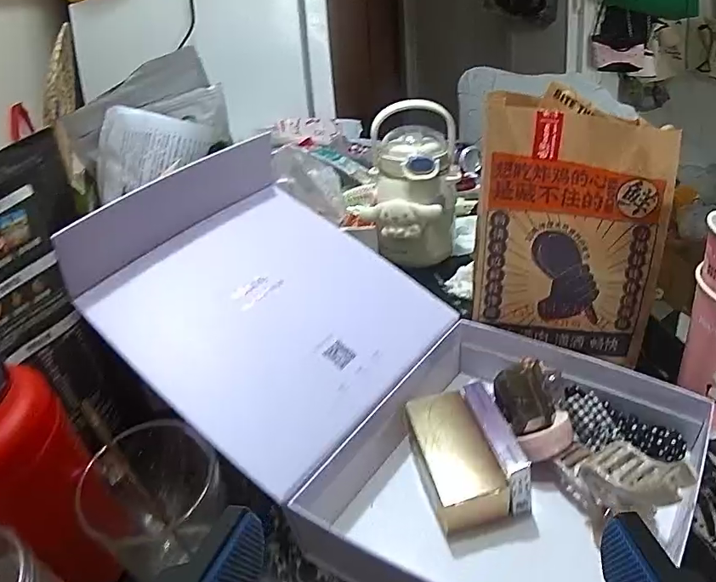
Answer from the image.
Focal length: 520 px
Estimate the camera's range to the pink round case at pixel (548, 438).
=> Around 32.7 centimetres
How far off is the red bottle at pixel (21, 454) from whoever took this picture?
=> Around 23.8 centimetres
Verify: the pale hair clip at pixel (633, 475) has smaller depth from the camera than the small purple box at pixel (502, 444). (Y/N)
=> Y
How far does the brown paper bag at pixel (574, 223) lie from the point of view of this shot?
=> Around 37.6 centimetres
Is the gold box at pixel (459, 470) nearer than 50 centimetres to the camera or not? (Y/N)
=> Y
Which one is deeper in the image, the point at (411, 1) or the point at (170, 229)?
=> The point at (411, 1)
